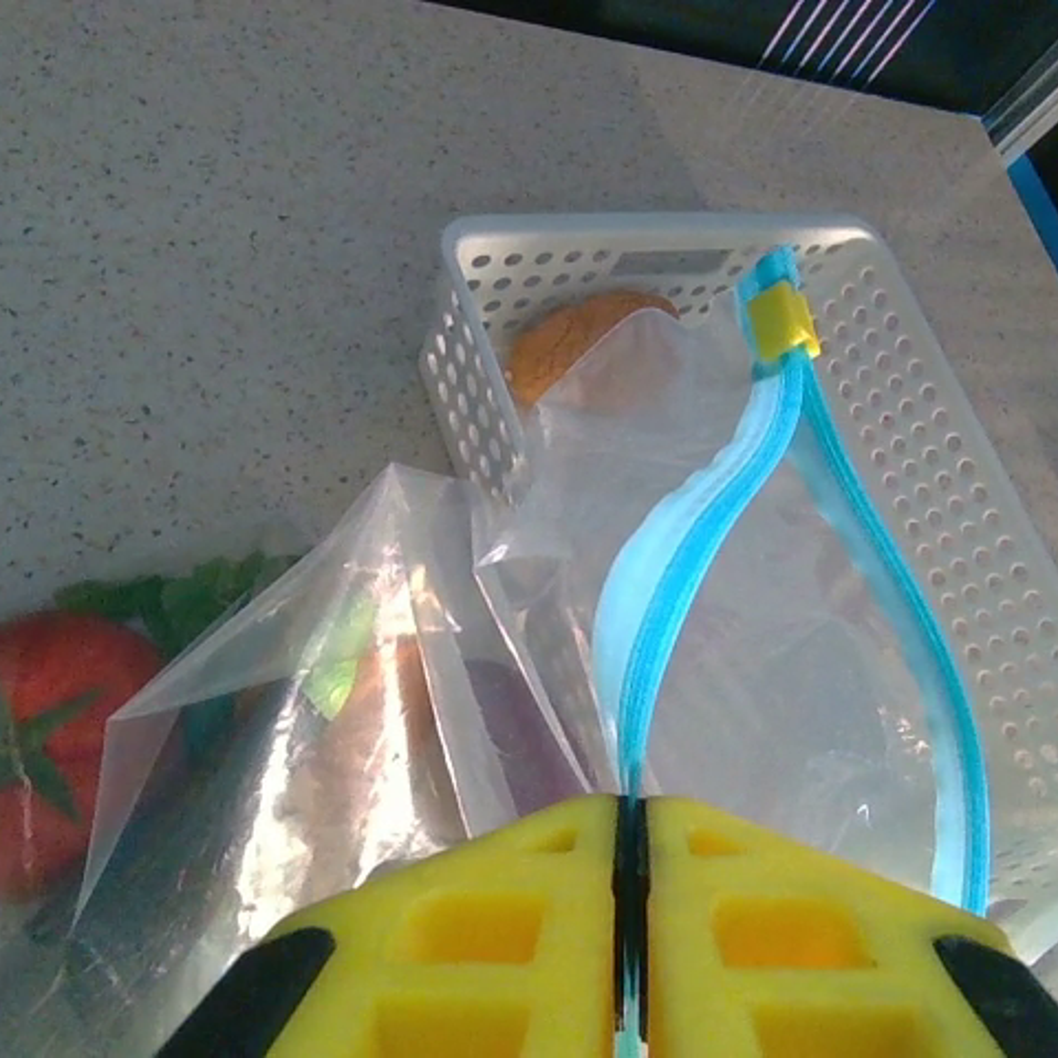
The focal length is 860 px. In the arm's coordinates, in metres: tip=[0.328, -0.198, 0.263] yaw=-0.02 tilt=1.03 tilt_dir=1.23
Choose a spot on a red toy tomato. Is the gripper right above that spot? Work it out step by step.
Red toy tomato: pixel (14, 706)
Where the gripper would land: (300, 923)
Offset right in the picture ≈ -0.099 m
Offset up in the picture ≈ 0.057 m
Picture right, in the arm's axes = (cos(yaw), sin(yaw)) = (cos(-0.02), sin(-0.02)) = (1.000, -0.020)
Picture up, in the arm's axes = (-sin(yaw), cos(yaw)) = (0.020, 1.000)
Move = offset right * picture right + offset up * picture up = -0.099 * (1.000, -0.020) + 0.057 * (0.020, 1.000) = (-0.098, 0.059) m
Target = tip + move = (0.328, -0.198) + (-0.098, 0.059) = (0.230, -0.139) m
Length of the move = sqrt((-0.098)^2 + 0.059^2) = 0.114 m
Lined up (within 0.02 m)? 0.114 >= 0.02, so no
